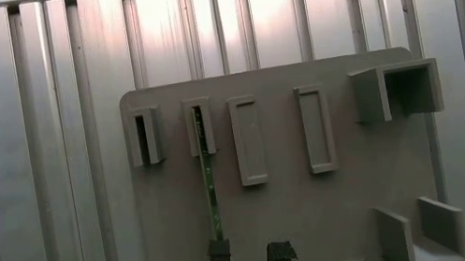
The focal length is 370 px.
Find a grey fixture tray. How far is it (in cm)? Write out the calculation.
Position in the image: (317, 143)
Endpoints: (143, 225), (433, 177)
Span in pixels = sqrt((433 - 143)^2 + (225 - 177)^2) = 294 px
Physical span: about 20.5 cm
Depth = focal length * physical span / span in pixels = 370 * 20.5 / 294 = 25.8 cm
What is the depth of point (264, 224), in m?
0.253
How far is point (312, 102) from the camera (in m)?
0.248
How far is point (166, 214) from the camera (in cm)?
25.1
